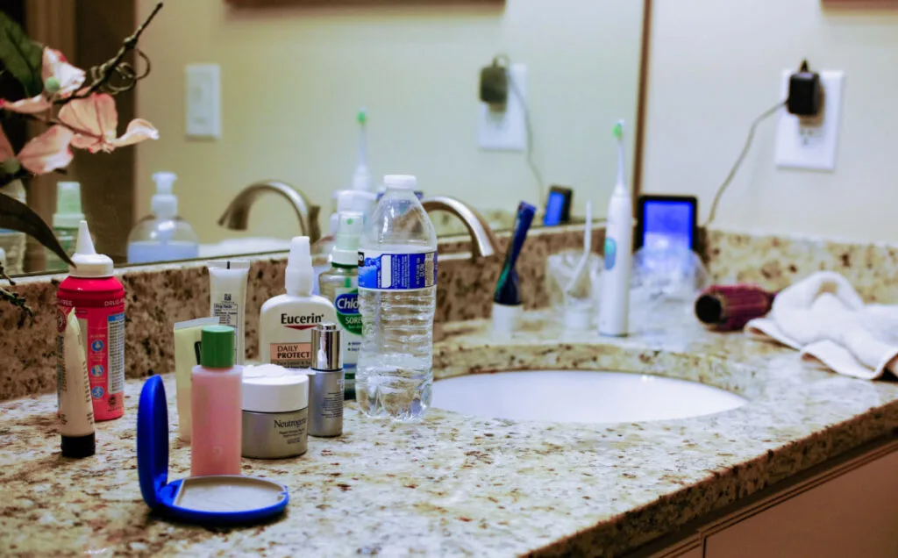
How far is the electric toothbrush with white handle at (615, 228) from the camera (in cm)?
145.1
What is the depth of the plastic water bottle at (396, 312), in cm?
108.8
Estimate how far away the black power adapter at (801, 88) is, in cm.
163.2
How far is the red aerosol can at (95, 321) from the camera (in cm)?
91.1
